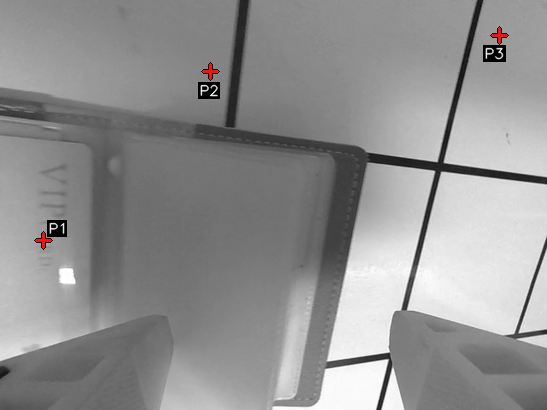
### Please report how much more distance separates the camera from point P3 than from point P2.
0.038 m

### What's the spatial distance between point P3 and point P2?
0.130 m

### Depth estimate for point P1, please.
0.096 m

